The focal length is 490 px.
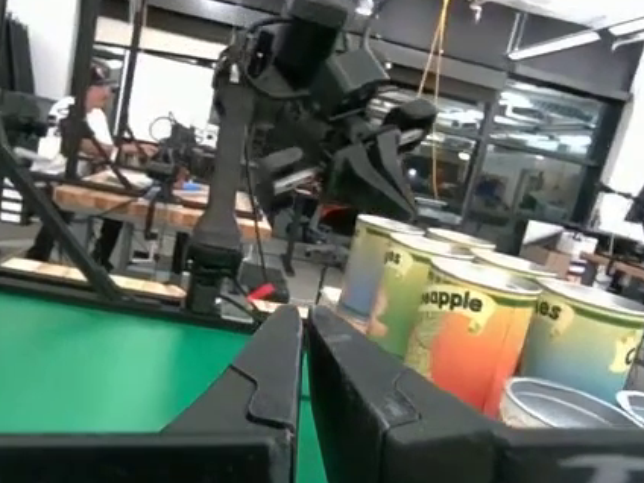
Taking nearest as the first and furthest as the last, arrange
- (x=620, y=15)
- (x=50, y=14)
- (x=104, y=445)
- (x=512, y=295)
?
1. (x=104, y=445)
2. (x=512, y=295)
3. (x=50, y=14)
4. (x=620, y=15)

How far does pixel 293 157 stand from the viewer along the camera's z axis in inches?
16.13

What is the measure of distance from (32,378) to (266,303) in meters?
0.411

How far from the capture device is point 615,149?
17.619 ft

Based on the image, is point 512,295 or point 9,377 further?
point 9,377

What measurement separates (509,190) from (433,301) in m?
5.302

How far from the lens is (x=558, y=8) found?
473.7 cm

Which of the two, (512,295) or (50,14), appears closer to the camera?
(512,295)

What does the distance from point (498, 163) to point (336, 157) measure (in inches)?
203.48

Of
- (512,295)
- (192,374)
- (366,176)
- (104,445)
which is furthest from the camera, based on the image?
(192,374)

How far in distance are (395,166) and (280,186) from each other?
9.7cm

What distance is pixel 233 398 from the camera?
6.5 cm

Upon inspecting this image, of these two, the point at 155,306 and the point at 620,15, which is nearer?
the point at 155,306

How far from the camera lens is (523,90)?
16.871ft

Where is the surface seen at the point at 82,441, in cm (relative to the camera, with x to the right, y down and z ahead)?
(-1.7, 1.4, 3.4)

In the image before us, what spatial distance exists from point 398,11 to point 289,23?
484.6 cm

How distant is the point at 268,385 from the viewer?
0.227 feet

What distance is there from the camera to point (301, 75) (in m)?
0.438

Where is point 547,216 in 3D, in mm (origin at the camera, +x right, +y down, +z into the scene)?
(2283, -252, 5328)

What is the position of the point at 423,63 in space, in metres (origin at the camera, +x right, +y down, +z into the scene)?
(0.950, -1.706, 4.898)

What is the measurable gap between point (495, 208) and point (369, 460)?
18.046ft

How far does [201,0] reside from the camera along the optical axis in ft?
14.581

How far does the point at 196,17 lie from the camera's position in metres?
4.481
